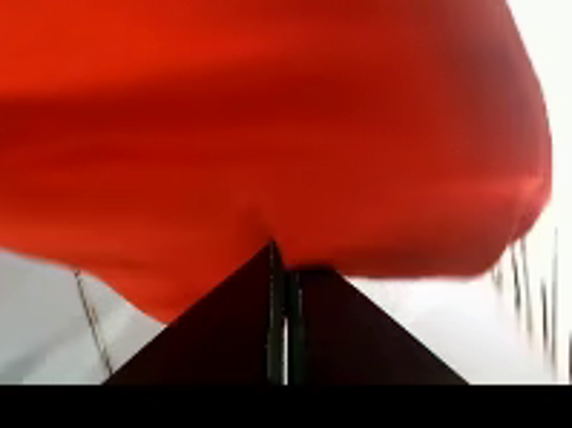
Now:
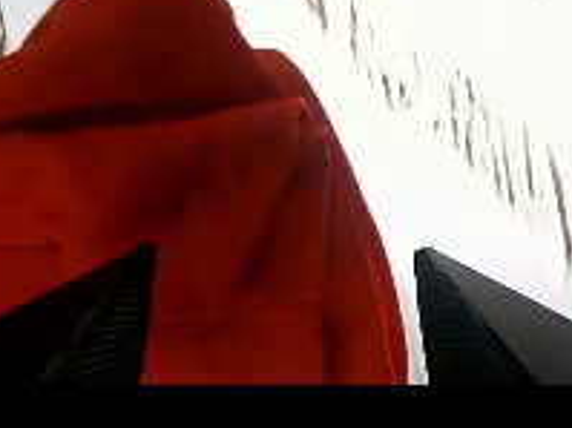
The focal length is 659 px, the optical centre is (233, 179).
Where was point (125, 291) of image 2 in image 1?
on the gripper
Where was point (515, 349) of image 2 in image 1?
on the gripper
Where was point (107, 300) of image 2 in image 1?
on the gripper
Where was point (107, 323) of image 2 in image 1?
on the gripper
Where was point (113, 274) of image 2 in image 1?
on the gripper
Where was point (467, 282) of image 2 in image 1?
on the gripper
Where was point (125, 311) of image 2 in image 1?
on the gripper
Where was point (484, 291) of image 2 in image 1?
on the gripper
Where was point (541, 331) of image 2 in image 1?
on the gripper
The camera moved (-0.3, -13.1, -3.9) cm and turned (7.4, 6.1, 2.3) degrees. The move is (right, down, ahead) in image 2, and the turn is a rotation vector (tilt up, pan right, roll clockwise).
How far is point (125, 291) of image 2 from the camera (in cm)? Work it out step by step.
Same point in image 1: it moves with the camera, so can't triangulate
Estimated depth: about 15.7 cm
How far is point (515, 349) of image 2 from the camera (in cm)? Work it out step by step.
Same point in image 1: it moves with the camera, so can't triangulate
Estimated depth: about 12.5 cm
